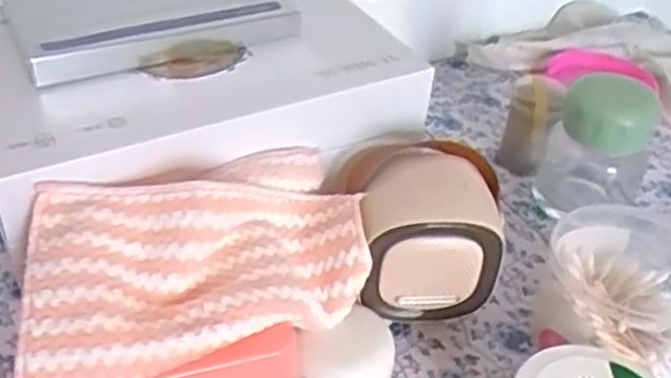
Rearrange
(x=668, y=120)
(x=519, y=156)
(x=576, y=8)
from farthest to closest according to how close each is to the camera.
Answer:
(x=576, y=8) → (x=668, y=120) → (x=519, y=156)

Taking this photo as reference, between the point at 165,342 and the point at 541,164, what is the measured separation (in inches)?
15.13

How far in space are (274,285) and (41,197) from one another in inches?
5.40

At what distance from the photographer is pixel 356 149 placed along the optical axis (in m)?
0.524

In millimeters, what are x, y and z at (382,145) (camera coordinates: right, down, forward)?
(32, -30, 517)

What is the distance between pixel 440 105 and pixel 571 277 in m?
0.279

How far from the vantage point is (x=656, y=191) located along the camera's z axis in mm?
667

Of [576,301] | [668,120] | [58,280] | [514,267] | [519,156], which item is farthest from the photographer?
[668,120]

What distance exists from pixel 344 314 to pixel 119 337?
15.0 cm

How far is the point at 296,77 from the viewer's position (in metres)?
0.508

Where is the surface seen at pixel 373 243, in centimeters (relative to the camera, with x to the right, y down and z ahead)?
(2.3, 3.3, 46.3)

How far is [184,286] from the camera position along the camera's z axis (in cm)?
41.7

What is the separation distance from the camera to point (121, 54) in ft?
1.610

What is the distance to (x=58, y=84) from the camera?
1.560ft

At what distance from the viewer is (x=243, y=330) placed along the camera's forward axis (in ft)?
1.322

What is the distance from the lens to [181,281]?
0.417 metres

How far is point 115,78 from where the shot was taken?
48.6cm

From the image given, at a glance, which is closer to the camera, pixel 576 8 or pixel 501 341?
pixel 501 341

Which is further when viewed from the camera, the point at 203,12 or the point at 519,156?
the point at 519,156

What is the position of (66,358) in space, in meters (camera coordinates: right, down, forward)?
(-0.130, 0.082, 0.367)

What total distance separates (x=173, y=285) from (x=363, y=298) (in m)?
0.126

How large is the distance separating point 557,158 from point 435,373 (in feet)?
0.774
